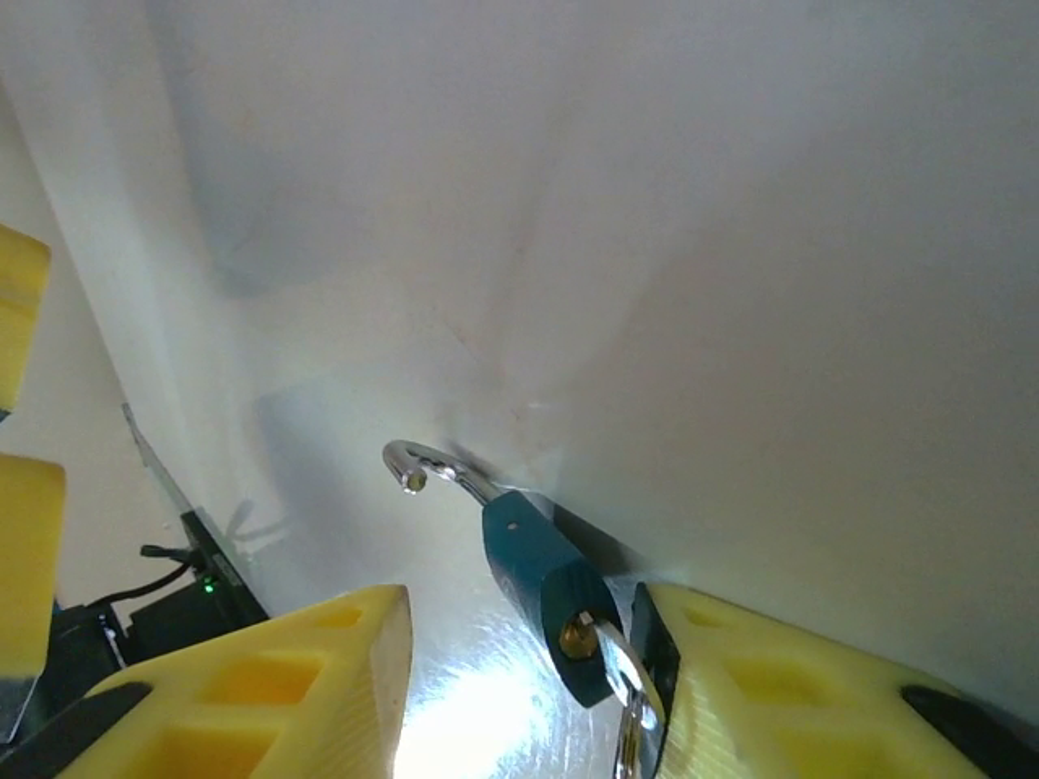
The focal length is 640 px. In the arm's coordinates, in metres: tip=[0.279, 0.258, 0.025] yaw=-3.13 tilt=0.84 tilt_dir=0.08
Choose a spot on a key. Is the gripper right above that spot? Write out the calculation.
Key: pixel (531, 572)
Going straight down, the gripper lands at: (528, 615)
Error right in the picture ≈ -0.001 m
Error up in the picture ≈ 0.007 m
Picture right, in the arm's axes = (cos(yaw), sin(yaw)) = (cos(-3.13), sin(-3.13)) = (-1.000, -0.012)
Picture up, in the arm's axes = (-sin(yaw), cos(yaw)) = (0.012, -1.000)
Move = error right · picture right + error up · picture up = -0.001 · (-1.000, -0.012) + 0.007 · (0.012, -1.000) = (0.001, -0.007) m
New position = tip + move = (0.279, 0.258) + (0.001, -0.007) = (0.280, 0.251) m
Length of the move = √(0.001² + (-0.007)²) = 0.007 m
Lined up (within 0.02 m)? 0.007 < 0.02, so yes
